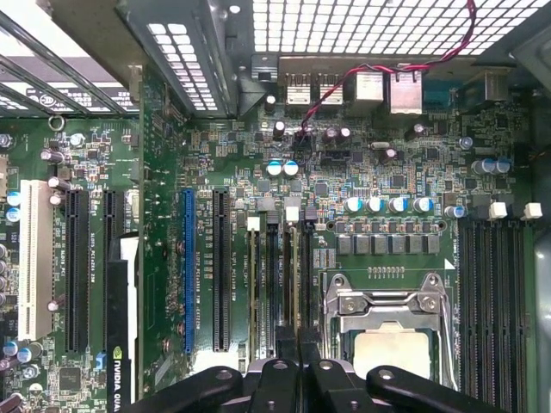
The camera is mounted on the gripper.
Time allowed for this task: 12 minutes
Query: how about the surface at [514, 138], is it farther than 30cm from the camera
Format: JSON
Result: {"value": false}
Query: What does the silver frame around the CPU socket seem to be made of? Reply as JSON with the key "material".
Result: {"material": "metal"}
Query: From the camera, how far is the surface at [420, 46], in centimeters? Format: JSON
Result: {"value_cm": 15.8}
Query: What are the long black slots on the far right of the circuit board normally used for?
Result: They are normally used for holding memory modules.
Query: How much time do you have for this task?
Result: I have 12 minutes for this task.
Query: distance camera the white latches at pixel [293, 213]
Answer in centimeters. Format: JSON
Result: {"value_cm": 18.0}
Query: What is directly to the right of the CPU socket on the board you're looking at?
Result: A row of long black memory slots is directly to the right of the CPU socket.
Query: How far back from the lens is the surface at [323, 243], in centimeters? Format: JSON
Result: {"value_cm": 19.9}
